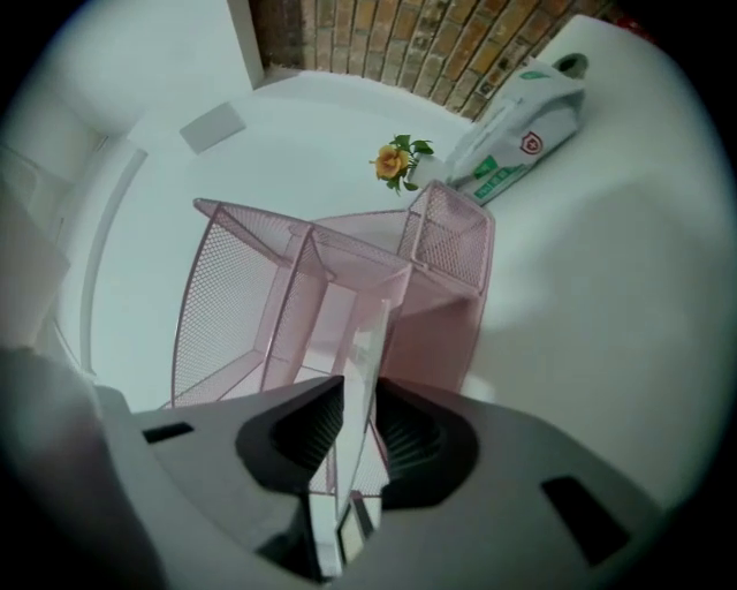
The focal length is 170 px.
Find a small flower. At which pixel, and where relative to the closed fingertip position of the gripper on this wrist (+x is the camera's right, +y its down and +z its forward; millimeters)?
[397,163], offset (65, -275, 142)

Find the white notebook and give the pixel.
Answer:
[365,358]

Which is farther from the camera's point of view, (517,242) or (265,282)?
(265,282)

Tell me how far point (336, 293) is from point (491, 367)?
0.37 m

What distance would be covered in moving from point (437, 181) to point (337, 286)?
336 millimetres

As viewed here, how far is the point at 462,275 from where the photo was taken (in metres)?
0.14

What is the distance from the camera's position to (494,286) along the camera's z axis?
0.445ft

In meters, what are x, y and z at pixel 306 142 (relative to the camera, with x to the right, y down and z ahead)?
(-0.198, -0.535, 0.478)

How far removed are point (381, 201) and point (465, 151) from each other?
0.39 m

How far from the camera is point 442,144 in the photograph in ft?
1.32

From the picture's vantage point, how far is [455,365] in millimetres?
143

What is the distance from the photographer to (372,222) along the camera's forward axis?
9.48 inches

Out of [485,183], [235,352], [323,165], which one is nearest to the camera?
[485,183]

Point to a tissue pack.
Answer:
(513, 144)

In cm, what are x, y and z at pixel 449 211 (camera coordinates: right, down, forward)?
(7.9, -7.7, 14.1)

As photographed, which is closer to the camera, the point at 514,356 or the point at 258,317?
the point at 514,356

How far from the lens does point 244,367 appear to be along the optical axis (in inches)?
11.09

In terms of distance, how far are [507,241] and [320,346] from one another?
1.422 ft

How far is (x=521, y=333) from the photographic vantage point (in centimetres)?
10.0

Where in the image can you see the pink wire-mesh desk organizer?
(248, 289)

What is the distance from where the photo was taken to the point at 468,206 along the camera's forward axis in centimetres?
14.4
